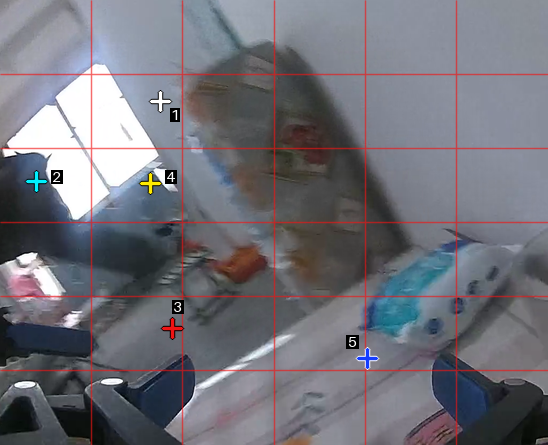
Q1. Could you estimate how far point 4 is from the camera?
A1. Roughly 3.78 m from the viewpoint.

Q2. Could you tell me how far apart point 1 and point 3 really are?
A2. Roughly 1.41 m in a straight line.

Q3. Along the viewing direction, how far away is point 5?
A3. It's 0.32 m away.

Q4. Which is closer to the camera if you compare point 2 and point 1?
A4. Point 2 sits closer.

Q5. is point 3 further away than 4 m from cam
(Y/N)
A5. N

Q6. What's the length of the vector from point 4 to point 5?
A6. 3.73 m

